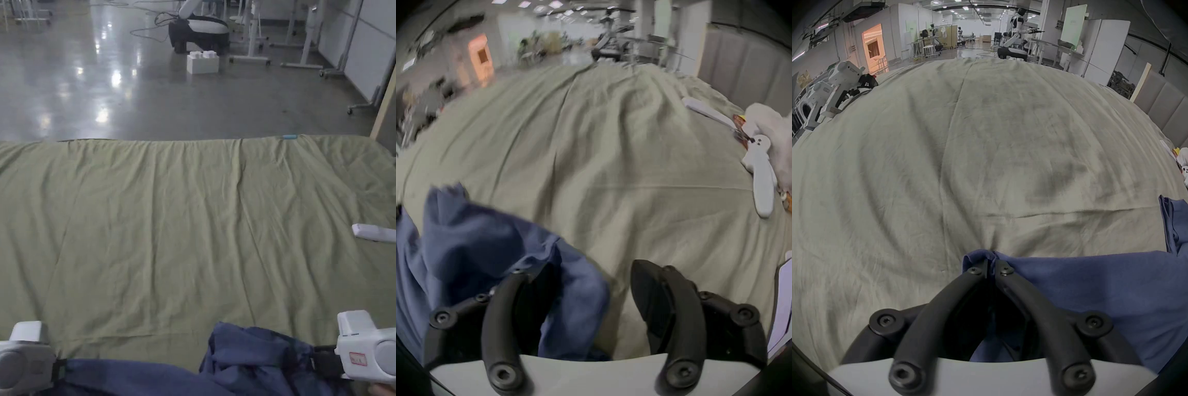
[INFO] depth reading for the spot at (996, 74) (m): 0.293
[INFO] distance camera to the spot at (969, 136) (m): 0.153
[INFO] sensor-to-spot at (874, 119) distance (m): 0.177
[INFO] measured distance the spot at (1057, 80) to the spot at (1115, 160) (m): 0.375
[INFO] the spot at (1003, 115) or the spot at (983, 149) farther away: spot at (1003, 115)
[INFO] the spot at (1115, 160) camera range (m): 0.160
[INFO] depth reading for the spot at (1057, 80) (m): 0.339
